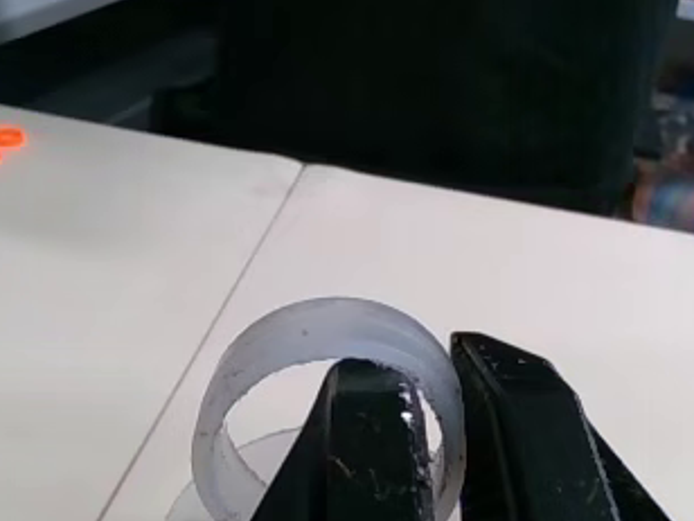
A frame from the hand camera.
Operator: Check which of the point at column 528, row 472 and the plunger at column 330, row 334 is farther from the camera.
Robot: The plunger at column 330, row 334 is more distant.
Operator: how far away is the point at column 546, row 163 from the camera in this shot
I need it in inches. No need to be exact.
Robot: Roughly 32 in.
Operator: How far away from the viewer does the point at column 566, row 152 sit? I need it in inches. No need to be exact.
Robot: Estimated at 31 in.
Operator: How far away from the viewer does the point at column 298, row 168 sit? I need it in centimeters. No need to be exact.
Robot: Roughly 75 cm.
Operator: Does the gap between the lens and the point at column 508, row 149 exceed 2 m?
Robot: No
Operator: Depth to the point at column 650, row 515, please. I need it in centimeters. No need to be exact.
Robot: Close to 7 cm.
